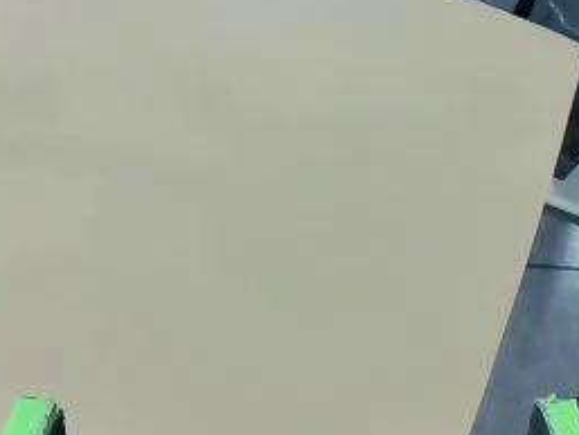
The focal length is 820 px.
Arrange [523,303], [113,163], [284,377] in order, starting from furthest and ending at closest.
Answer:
[523,303] → [113,163] → [284,377]

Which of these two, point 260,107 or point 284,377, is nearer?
point 284,377

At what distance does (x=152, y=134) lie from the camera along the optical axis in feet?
2.395

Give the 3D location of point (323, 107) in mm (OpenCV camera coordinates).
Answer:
(31, -101, 744)

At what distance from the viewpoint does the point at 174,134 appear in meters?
0.731

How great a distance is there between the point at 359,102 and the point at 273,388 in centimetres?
27.2

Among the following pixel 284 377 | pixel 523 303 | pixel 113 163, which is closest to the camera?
pixel 284 377

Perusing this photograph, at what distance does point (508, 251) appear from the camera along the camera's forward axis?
0.706 m

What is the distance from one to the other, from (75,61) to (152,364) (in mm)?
297

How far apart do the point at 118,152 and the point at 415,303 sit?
0.295m

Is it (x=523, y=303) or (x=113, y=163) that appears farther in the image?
(x=523, y=303)

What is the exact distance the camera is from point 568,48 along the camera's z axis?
0.777 metres

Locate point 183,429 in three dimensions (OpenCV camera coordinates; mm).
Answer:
(-87, 174, 650)

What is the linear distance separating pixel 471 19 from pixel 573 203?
94.3cm

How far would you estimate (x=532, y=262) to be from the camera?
163.6 cm

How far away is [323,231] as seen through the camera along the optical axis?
0.706m

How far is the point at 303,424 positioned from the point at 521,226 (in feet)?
0.858

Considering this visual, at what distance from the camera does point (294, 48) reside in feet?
2.502

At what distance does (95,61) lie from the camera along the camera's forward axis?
2.468ft

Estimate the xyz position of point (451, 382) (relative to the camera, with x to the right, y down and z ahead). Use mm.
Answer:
(136, 139, 668)

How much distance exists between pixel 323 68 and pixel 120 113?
0.635ft

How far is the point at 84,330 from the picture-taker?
0.673 metres

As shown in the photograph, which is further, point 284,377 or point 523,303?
point 523,303
